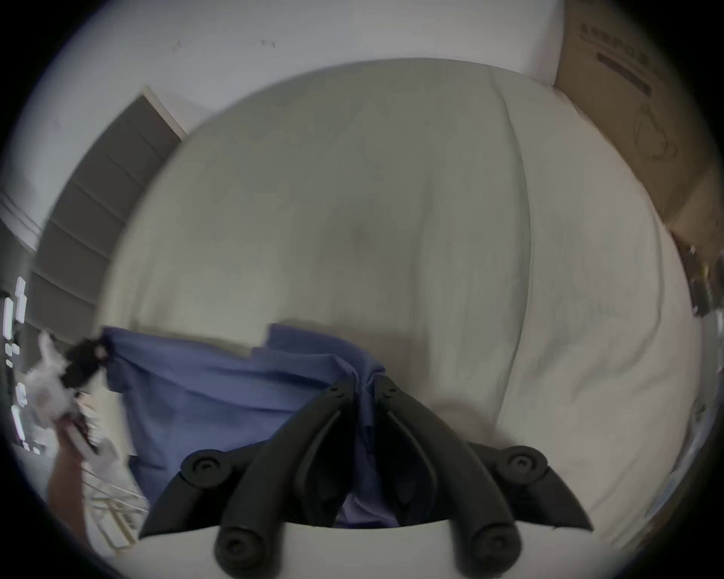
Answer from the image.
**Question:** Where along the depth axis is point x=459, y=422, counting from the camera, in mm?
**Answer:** It's about 109 mm away.

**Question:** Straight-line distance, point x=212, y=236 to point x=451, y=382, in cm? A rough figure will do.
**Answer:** Looks like 29 cm.

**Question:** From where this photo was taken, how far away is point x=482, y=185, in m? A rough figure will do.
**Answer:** Its depth is about 0.16 m.

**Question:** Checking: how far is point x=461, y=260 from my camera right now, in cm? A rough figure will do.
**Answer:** Roughly 14 cm from the viewpoint.

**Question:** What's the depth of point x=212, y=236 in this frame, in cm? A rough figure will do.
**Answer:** It's roughly 22 cm from the lens.

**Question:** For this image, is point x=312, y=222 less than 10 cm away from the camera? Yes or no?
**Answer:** no

